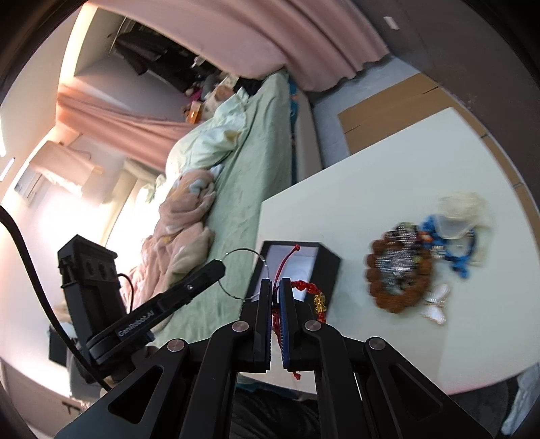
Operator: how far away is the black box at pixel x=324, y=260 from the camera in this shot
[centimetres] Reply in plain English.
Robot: The camera sees the black box at pixel x=324, y=260 at a depth of 24.0 cm.
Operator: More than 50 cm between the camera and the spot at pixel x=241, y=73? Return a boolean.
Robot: true
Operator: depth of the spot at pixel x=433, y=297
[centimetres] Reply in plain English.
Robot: Relative to the camera, the spot at pixel x=433, y=297 sits at a depth of 15.8 cm.
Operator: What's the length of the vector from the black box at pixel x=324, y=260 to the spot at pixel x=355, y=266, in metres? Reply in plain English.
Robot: distance from the black box at pixel x=324, y=260 to the spot at pixel x=355, y=266 is roughly 0.045 m
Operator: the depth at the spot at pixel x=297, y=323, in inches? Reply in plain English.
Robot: The distance from the camera to the spot at pixel x=297, y=323 is 3.2 in.
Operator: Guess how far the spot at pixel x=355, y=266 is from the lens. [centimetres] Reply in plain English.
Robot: The distance between the lens and the spot at pixel x=355, y=266 is 24.6 cm.
